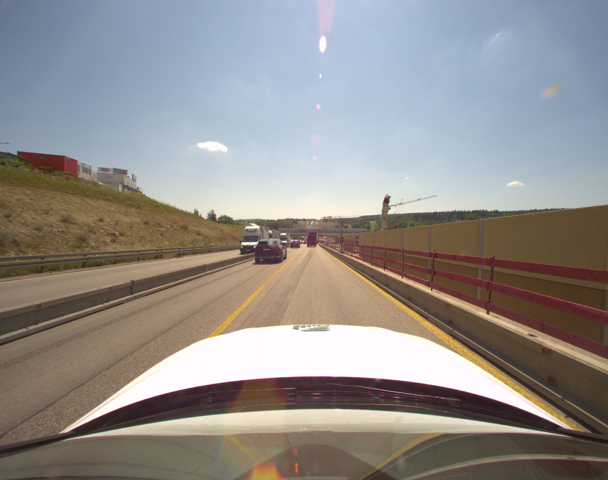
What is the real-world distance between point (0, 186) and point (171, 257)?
43.6 feet

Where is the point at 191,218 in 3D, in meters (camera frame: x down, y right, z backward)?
(-4.27, -24.41, -47.54)

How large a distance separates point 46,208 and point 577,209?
32.7 m

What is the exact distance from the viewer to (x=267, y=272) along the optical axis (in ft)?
35.4

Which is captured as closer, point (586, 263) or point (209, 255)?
point (586, 263)

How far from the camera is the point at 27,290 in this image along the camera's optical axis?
7233mm

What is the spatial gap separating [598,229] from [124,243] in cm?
3011

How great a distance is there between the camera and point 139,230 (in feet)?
86.9

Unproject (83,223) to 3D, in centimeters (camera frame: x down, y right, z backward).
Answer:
(-136, -2034, -2062)

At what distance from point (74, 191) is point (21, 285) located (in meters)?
23.8

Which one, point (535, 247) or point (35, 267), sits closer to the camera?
point (535, 247)

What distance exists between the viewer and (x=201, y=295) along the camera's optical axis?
637cm

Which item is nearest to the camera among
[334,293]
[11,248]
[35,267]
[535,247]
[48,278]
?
[334,293]

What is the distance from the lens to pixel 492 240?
10783mm

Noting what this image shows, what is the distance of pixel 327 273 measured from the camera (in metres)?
10.3

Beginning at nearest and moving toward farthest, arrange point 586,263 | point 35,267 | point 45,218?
point 586,263
point 35,267
point 45,218

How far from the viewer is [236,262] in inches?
563

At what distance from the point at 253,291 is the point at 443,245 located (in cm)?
1320

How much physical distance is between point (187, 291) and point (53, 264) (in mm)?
9710

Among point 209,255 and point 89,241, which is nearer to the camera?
point 89,241

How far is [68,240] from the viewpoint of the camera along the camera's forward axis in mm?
17123

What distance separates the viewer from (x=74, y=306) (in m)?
4.48

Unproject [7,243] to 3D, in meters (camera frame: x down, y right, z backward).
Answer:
(0.28, -17.64, -13.36)
